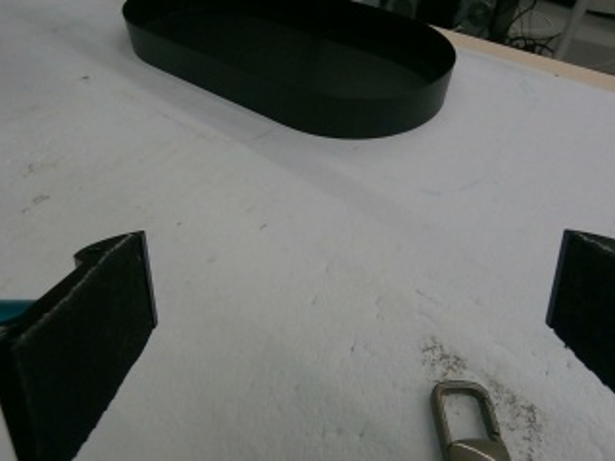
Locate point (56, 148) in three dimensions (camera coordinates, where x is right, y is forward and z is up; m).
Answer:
(-0.159, 0.262, 0.052)

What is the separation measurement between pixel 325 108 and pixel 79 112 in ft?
0.57

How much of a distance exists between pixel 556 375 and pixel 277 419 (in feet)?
0.36

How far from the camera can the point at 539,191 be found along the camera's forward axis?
241 millimetres

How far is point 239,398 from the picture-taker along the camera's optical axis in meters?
0.16

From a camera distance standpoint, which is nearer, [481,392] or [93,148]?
[481,392]

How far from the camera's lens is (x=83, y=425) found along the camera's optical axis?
0.06 meters

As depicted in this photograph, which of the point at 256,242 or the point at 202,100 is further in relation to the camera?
the point at 202,100

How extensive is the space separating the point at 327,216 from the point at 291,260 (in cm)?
3.6

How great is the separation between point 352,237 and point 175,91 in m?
0.19

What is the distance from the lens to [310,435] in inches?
5.81

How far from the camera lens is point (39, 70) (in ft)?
1.11

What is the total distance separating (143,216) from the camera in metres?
0.22

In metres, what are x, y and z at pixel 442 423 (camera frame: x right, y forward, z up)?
(0.048, 0.147, -0.068)

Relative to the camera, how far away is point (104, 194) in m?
0.23

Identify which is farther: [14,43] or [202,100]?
[14,43]

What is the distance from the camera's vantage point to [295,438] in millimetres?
147

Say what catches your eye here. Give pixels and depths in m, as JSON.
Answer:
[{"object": "small metal clasp", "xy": [466, 423], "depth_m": 0.151}]
